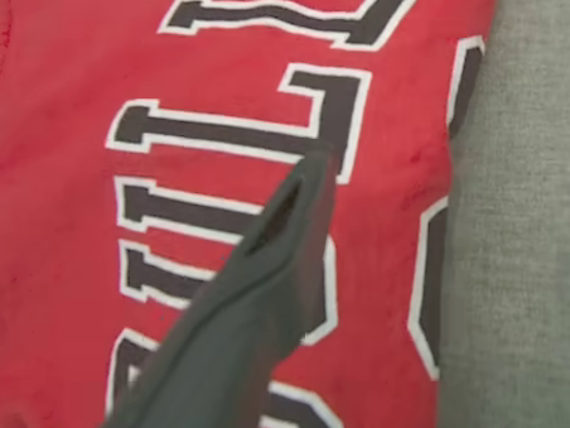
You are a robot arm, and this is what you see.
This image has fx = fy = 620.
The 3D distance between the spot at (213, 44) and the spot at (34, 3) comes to 2.8 in.
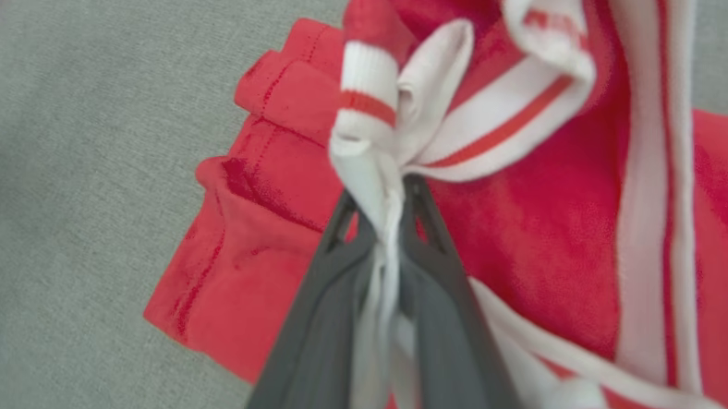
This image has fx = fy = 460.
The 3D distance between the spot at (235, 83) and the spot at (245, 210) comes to 3.3 in.
